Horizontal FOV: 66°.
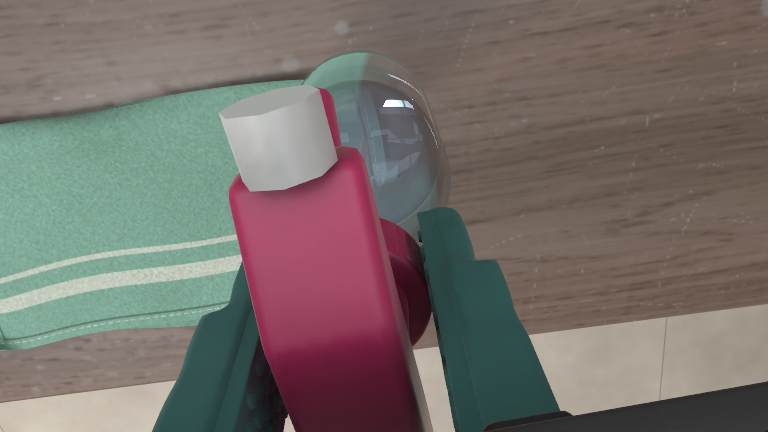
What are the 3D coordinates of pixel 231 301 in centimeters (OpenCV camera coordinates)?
(-3.2, 1.8, 12.6)

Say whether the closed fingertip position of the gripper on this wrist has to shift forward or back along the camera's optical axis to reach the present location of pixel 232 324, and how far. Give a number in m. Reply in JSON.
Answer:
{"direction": "back", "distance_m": 0.037}

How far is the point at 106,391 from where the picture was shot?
104.5cm

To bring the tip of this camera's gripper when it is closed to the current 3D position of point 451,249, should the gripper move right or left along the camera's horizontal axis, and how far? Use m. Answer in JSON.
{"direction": "right", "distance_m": 0.021}

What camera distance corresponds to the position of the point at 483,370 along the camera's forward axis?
0.294 feet

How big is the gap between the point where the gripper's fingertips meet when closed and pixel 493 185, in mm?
224

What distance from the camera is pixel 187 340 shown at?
1.317 feet

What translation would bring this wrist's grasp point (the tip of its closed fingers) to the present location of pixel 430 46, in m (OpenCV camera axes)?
(0.032, -0.104, 0.173)

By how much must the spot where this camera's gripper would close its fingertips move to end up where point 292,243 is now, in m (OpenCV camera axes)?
(-0.007, -0.007, -0.062)

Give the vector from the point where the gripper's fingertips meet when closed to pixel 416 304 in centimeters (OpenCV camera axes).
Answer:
(1.4, 0.9, -1.9)

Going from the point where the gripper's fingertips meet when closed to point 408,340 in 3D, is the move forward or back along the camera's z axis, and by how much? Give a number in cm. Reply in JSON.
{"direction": "back", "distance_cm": 4.4}

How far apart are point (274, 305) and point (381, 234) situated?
0.068 feet

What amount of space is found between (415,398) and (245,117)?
5.4cm

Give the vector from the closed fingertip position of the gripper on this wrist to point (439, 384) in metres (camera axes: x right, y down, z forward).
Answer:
(0.107, 0.293, 0.914)

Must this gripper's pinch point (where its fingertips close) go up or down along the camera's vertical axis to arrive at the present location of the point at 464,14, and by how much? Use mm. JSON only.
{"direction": "up", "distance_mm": 119}

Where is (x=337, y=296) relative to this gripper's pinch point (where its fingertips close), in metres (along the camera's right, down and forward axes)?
(-0.001, 0.001, -0.062)

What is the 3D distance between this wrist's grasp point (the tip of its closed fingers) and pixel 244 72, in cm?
20.9

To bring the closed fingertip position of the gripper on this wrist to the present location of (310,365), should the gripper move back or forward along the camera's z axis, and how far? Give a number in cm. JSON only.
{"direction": "back", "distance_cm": 6.0}

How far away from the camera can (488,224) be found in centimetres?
37.3

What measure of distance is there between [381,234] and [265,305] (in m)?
0.022
